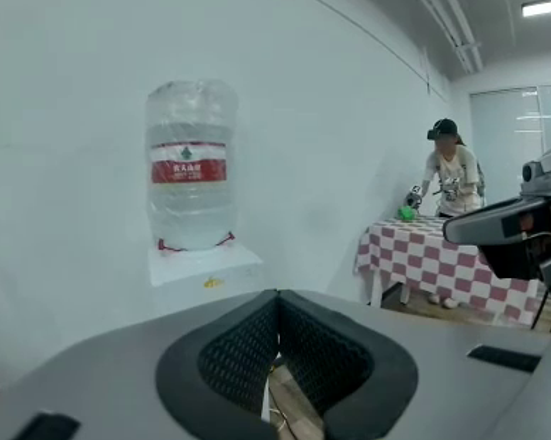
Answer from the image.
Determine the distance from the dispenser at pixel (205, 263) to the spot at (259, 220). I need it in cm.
Estimated: 38.7 cm.
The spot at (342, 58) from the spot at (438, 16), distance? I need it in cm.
They're about 161.7 cm apart.
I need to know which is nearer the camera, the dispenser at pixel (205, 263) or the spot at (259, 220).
It looks like the dispenser at pixel (205, 263) is nearer.
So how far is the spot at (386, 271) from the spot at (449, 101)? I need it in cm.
319.7 cm or so.
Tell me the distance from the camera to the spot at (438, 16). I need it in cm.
It's about 123.8 cm away.
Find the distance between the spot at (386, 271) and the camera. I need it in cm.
118.3 cm.
